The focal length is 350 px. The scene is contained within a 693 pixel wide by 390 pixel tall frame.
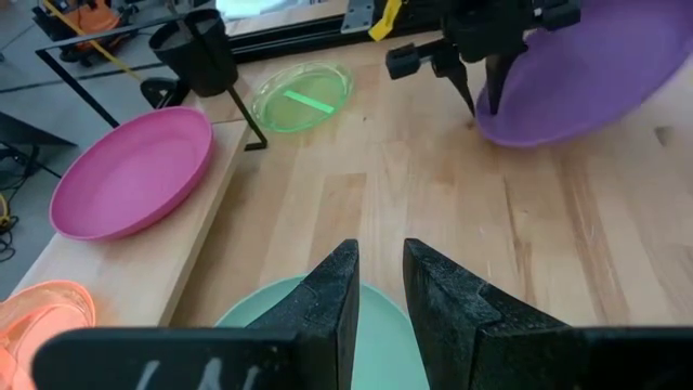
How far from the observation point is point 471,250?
12.05 inches

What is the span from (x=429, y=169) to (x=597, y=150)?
16.0 centimetres

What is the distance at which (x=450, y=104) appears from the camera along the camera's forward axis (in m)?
0.428

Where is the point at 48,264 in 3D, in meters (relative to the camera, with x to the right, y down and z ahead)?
(-0.312, 0.069, 0.359)

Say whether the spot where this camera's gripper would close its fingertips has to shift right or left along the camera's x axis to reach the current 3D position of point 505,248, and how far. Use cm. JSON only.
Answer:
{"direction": "right", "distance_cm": 12.3}

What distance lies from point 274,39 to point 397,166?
0.395 m

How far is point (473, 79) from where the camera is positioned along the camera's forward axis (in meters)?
0.447

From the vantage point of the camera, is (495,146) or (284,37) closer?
(495,146)

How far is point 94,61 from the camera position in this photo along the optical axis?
336.6cm

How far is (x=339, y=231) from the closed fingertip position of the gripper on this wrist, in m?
0.246

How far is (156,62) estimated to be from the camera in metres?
2.920

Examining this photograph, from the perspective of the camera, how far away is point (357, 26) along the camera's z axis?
0.561 metres

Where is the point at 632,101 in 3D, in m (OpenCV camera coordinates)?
(0.220, -0.075, 0.269)

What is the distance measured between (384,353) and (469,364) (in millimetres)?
221

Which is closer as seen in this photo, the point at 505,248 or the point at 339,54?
the point at 505,248

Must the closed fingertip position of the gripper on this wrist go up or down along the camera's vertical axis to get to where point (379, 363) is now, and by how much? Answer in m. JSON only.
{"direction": "down", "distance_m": 0.104}

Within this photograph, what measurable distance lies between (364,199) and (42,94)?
390.7 centimetres

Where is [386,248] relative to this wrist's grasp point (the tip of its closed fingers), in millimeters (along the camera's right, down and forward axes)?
(24, 28, 219)

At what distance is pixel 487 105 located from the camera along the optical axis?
0.378 metres

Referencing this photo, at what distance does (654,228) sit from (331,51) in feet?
1.593

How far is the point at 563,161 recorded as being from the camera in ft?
1.109

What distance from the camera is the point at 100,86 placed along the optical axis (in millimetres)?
2960

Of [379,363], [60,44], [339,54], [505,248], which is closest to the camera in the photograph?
[379,363]

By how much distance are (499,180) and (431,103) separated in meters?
0.145

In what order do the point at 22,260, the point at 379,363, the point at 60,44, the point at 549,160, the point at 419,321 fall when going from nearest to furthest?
1. the point at 419,321
2. the point at 379,363
3. the point at 549,160
4. the point at 60,44
5. the point at 22,260

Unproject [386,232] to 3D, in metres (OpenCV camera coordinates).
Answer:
(0.035, 0.033, 0.340)

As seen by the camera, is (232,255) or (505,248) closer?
(505,248)
